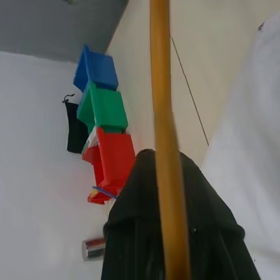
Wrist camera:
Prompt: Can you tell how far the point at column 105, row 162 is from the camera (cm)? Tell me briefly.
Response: The z-distance from the camera to the point at column 105, row 162 is 44.7 centimetres.

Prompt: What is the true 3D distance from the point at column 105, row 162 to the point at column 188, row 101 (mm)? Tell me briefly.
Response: Straight-line distance, the point at column 105, row 162 to the point at column 188, row 101: 202 millimetres.

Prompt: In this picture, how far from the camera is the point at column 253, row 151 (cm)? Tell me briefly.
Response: The camera is separated from the point at column 253, row 151 by 22.6 centimetres.

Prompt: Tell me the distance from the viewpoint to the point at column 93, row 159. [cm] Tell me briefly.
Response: The estimated depth of the point at column 93, row 159 from the camera is 59.7 centimetres.

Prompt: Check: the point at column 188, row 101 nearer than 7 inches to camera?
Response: no

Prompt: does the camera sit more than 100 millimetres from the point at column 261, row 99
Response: yes

